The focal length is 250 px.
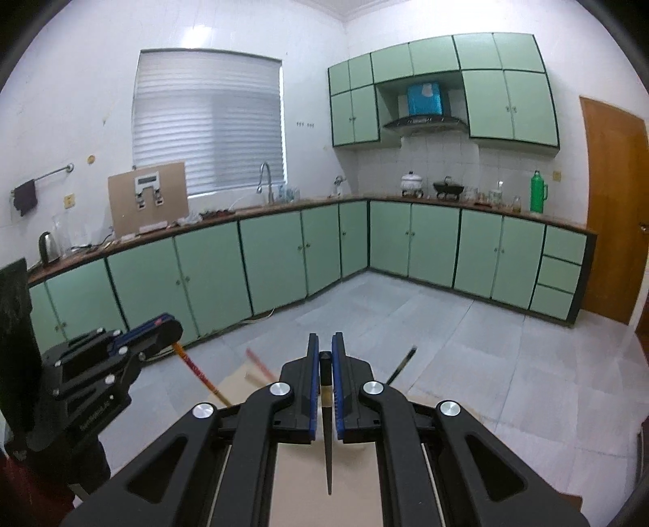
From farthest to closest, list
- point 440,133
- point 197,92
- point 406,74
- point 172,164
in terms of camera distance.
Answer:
point 440,133 > point 406,74 > point 197,92 > point 172,164

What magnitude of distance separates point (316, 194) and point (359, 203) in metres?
0.52

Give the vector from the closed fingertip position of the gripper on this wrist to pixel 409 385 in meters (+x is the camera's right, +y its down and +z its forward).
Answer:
(0.415, 0.498, 0.957)

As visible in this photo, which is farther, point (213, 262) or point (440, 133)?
point (440, 133)

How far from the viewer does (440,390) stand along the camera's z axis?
1014mm

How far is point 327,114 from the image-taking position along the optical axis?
2.36 m

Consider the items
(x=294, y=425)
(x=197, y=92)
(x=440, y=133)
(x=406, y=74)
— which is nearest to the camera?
(x=294, y=425)

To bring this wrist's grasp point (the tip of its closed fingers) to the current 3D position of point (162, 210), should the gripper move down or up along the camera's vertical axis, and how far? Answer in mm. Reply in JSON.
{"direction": "up", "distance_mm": 442}

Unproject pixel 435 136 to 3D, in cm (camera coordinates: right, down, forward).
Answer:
(112.6, -142.3, 206.5)

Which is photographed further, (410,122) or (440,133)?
(440,133)

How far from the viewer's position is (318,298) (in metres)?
2.04

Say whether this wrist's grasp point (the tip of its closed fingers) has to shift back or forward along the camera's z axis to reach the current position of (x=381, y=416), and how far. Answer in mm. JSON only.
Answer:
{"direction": "back", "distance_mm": 63}

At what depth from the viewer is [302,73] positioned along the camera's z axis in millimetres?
1978

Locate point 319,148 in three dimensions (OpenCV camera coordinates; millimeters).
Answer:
(-60, -1353, 2407)

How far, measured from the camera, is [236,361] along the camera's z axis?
4.293 ft

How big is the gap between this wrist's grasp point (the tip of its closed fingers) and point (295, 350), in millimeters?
1346

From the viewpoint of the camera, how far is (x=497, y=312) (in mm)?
1585

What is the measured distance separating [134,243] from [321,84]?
245.0cm

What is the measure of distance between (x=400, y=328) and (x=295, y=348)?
69.0 cm

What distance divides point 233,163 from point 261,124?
47.3 centimetres

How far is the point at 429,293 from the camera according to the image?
6.581 feet

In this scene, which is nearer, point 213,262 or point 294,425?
point 294,425

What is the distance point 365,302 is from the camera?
193.2 centimetres

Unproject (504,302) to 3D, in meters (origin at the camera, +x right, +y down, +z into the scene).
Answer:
(1.439, 0.211, 1.613)

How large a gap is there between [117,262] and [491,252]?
2465 millimetres

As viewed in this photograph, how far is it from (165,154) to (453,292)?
8.564ft

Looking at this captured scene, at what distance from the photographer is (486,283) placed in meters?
1.70
